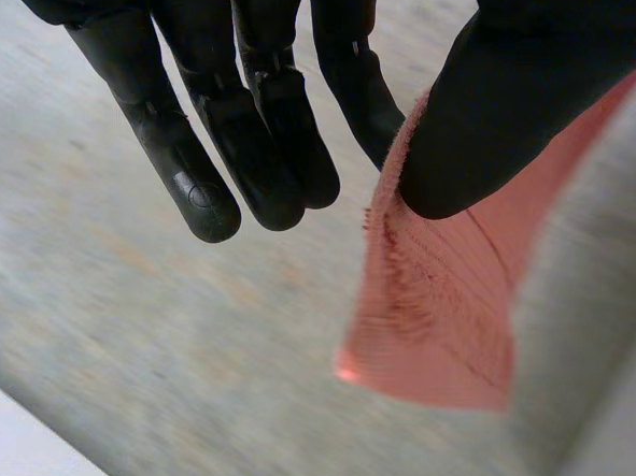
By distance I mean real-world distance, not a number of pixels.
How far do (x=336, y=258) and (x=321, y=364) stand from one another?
0.13 metres

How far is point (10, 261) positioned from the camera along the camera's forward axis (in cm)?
53.2

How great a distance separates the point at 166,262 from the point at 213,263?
0.06 meters

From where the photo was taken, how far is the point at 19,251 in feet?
1.75

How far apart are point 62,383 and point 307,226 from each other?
0.35 meters

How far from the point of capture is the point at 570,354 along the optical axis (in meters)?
0.51

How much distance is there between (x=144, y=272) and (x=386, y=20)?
1.546 feet

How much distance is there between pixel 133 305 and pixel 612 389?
59.8 centimetres

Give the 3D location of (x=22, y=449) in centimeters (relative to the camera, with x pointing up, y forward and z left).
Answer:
(-25.0, 50.3, 34.8)

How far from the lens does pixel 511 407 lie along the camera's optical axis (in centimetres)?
50.9

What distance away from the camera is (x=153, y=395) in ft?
1.69

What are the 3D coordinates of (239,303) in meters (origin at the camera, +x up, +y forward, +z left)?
(-0.082, 0.529, 0.098)

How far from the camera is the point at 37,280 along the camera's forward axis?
53.0 centimetres

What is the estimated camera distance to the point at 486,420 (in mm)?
509

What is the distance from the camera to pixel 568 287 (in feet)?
1.72

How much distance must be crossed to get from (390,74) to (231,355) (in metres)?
0.43

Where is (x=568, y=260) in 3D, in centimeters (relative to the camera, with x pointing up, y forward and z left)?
(-2.9, 52.8, -31.9)

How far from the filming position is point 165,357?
52.0cm
